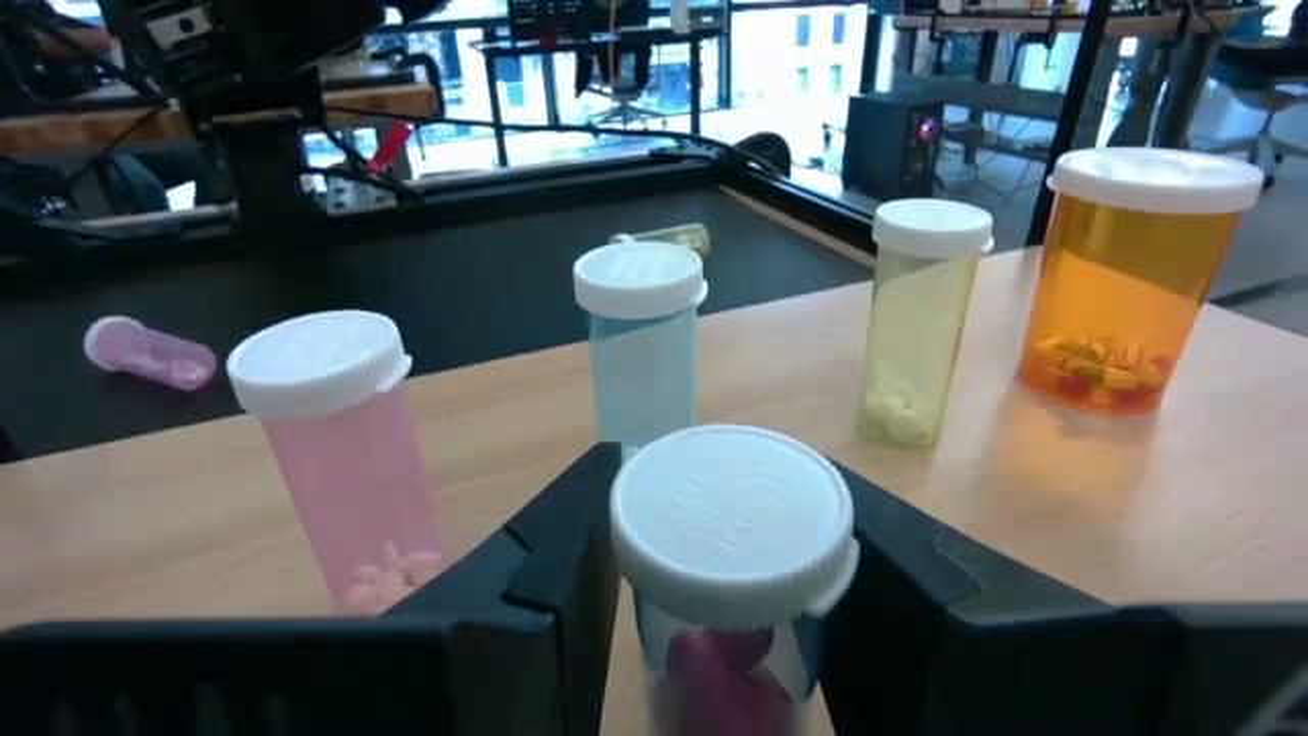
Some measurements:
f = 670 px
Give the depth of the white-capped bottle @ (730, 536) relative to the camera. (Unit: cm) Estimated at 7.5 centimeters.
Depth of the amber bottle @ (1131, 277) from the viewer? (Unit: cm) The amber bottle @ (1131, 277) sits about 17.4 centimeters away.
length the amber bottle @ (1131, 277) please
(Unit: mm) I'd say 74 millimeters.
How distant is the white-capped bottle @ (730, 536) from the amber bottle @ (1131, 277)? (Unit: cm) Just about 16.0 centimeters.
